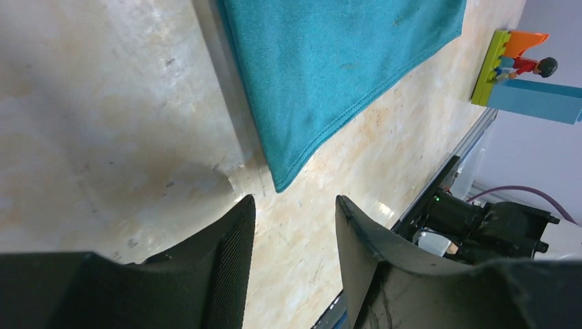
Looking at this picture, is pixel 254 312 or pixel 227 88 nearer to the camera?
pixel 227 88

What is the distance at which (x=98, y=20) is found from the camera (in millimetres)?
84

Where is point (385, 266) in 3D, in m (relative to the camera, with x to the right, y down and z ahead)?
(0.020, 0.023, 0.067)

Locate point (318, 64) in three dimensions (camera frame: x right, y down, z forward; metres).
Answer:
(0.012, -0.053, 0.155)

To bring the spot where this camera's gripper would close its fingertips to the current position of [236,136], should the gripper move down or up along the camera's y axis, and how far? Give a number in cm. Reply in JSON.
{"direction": "up", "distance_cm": 3.3}

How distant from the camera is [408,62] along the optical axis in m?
0.225

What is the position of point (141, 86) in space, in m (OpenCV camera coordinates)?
(-0.052, -0.026, 0.099)

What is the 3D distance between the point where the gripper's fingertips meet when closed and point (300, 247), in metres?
0.094

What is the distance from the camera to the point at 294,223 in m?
0.210

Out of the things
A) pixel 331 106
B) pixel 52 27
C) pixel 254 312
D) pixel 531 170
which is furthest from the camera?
pixel 531 170

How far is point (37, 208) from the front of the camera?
3.61 inches

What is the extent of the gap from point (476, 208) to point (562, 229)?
9.8cm

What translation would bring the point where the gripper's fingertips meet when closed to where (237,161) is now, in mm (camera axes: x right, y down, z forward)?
(-29, -21, -4)

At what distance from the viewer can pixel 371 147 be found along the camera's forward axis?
251 mm

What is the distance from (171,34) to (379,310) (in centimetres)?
10.5

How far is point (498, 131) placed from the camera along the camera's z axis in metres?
0.647

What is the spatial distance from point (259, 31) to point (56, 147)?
81 mm

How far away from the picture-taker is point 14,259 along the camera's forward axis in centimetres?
3.3

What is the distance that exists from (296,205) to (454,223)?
322 millimetres

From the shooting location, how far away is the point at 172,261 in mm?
70

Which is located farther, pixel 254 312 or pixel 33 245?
pixel 254 312

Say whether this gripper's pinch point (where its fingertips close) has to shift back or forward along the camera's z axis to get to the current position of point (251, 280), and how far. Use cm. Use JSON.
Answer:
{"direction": "forward", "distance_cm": 5.1}

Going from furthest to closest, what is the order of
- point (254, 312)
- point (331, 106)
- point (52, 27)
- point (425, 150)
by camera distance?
point (425, 150)
point (254, 312)
point (331, 106)
point (52, 27)

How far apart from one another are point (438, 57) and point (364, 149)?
0.123 m

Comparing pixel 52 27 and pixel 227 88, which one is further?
pixel 227 88

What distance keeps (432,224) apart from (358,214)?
0.384 metres

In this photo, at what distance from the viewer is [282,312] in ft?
0.845
